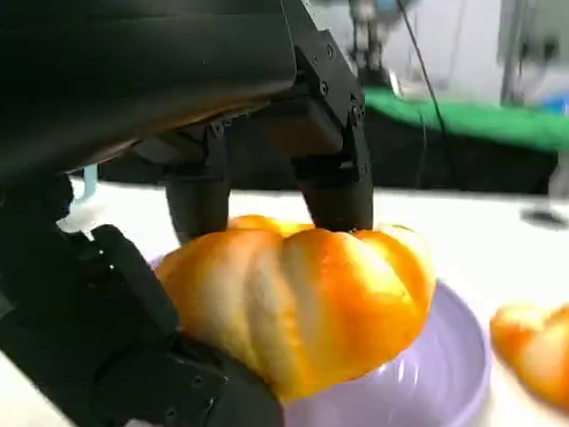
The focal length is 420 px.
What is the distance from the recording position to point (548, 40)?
1160 mm

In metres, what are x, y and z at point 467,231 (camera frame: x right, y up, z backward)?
(0.192, -0.020, -0.427)

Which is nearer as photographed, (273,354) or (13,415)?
(273,354)

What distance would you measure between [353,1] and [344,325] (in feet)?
3.82

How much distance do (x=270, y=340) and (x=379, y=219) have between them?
0.36 meters

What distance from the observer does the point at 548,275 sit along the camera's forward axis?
1.109 ft

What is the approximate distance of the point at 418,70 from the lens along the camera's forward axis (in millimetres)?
1933

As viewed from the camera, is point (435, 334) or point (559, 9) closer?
point (435, 334)

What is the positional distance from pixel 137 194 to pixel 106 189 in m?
0.04

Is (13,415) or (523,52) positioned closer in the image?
(13,415)

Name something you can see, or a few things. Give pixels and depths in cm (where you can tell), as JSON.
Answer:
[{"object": "plate floor", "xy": [423, 408], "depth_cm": 18.7}, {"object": "bread", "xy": [303, 299]}]

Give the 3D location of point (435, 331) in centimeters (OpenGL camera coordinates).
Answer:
(8.6, -6.8, -23.3)

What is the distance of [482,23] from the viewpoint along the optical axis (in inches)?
74.00

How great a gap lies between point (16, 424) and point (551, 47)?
144.6 cm

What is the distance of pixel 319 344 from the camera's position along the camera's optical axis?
10.7 centimetres

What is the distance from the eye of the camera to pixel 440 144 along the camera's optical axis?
0.77 m

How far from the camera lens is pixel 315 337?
0.349 feet

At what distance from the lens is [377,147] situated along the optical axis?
2.507 ft
